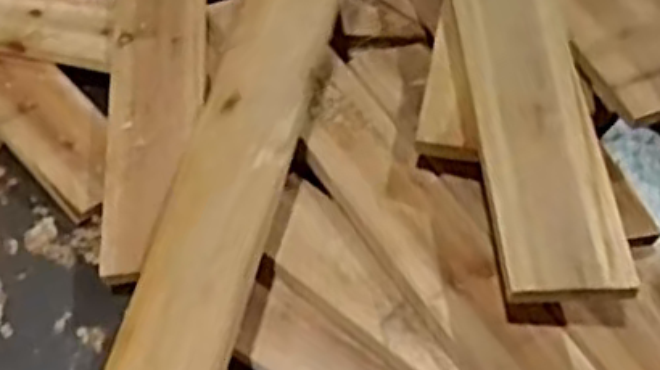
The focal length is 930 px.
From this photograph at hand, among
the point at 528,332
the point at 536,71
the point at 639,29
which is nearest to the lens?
the point at 528,332

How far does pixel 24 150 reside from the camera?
0.741 metres

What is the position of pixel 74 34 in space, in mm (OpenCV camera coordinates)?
(-219, -129, 792)

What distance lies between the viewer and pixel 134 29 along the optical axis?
0.791 m

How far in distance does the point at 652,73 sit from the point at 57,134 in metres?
0.474

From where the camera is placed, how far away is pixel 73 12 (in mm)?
803

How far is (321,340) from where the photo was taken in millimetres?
659

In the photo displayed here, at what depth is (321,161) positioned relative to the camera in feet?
2.390

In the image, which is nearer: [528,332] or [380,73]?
[528,332]

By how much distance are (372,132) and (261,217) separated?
0.514 feet

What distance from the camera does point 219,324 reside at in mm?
586

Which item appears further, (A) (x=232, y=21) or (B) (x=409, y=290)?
(A) (x=232, y=21)

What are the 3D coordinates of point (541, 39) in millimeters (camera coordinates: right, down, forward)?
(156, -108, 742)

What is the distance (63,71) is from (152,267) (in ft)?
0.767

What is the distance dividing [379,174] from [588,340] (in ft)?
0.631

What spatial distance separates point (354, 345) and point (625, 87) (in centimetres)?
29.7

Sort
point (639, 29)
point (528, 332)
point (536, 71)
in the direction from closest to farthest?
point (528, 332), point (536, 71), point (639, 29)

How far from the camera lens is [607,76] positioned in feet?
2.516

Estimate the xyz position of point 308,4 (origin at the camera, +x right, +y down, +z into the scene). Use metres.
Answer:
(-0.019, -0.138, 0.734)

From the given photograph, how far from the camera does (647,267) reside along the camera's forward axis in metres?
0.750

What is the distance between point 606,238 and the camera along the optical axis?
2.066 feet

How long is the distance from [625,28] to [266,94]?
30.2 centimetres

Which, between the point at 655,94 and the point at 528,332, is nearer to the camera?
the point at 528,332
